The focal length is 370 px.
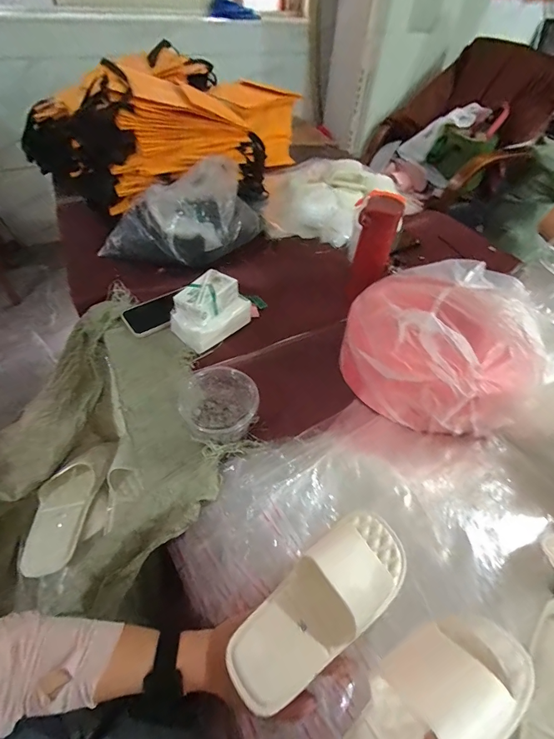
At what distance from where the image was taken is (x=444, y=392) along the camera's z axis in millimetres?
502

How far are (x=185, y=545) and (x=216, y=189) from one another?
73.9 cm

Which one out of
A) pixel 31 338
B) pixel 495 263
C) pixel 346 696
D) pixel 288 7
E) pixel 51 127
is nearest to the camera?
pixel 346 696

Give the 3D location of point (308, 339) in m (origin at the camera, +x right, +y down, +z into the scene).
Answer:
(0.060, -0.055, 0.699)

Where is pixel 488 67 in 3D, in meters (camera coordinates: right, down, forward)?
(0.818, -1.165, 1.445)

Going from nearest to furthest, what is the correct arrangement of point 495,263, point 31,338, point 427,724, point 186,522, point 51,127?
point 427,724, point 186,522, point 495,263, point 51,127, point 31,338

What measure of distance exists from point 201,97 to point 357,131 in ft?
3.38

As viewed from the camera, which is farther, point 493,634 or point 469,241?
point 469,241

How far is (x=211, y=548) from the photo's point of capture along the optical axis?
0.46 metres

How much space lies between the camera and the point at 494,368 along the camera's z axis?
1.630ft

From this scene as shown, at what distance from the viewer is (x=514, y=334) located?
1.772ft

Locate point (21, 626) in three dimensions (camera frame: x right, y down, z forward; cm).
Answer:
(-23.9, 24.0, 34.9)

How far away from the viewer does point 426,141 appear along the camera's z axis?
155.4 centimetres

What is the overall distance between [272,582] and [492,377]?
0.38 metres

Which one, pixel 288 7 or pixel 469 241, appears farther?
pixel 288 7

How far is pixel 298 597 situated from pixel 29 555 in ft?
1.48

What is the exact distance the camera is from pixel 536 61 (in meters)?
1.33

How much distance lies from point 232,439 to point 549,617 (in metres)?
0.44

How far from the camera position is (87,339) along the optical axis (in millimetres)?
719

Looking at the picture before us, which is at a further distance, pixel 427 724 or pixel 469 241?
pixel 469 241

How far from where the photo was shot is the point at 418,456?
0.56m

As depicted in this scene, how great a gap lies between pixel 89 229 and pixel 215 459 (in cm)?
88.9

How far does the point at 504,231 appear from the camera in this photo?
1.70 m
